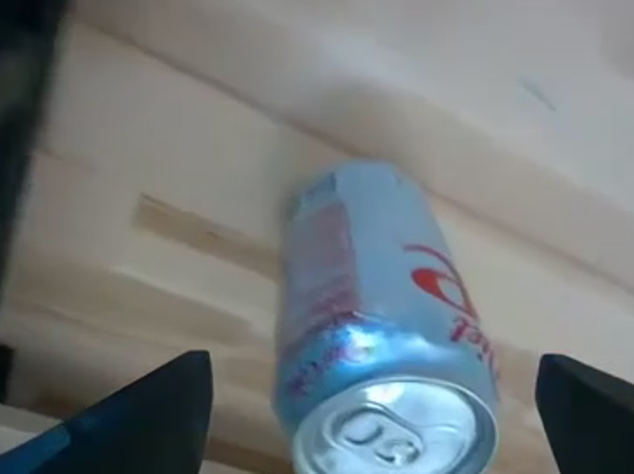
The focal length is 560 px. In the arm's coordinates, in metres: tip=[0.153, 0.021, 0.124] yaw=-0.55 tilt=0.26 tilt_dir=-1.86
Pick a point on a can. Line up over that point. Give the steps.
Can: pixel (387, 367)
Where the gripper would land: (328, 132)
Gap right in the picture ≈ 0.006 m
Gap up in the picture ≈ -0.016 m
Picture right, in the arm's axes = (cos(yaw), sin(yaw)) = (cos(-0.55), sin(-0.55)) = (0.853, -0.523)
Picture up, in the arm's axes = (-sin(yaw), cos(yaw)) = (0.523, 0.853)
Move = gap right × picture right + gap up × picture up = 0.006 × (0.853, -0.523) + (-0.016) × (0.523, 0.853) = (-0.003, -0.017) m
Goal = tip + move = (0.153, 0.021) + (-0.003, -0.017) = (0.150, 0.004) m
Length of the move = √((-0.003)² + (-0.017)²) = 0.017 m
Lined up before moving (within 0.02 m)? 0.017 < 0.02, so yes
